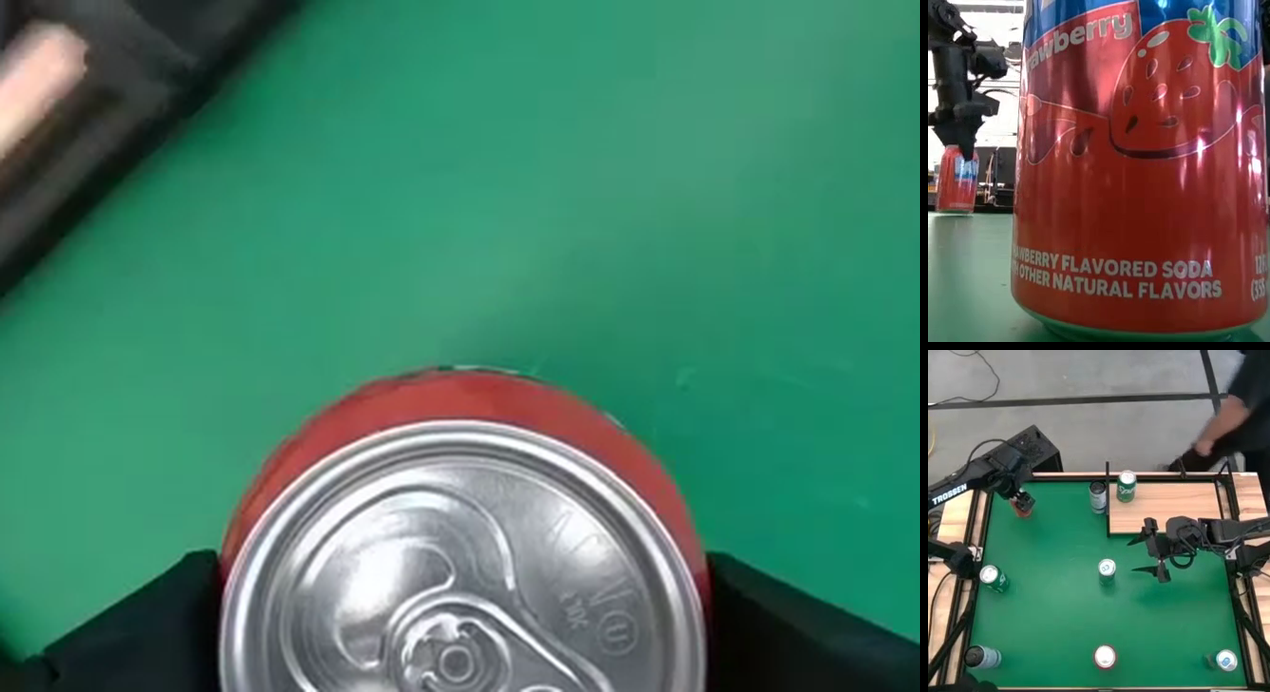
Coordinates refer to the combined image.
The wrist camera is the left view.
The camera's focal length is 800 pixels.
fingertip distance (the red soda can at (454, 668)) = 0.9 inches
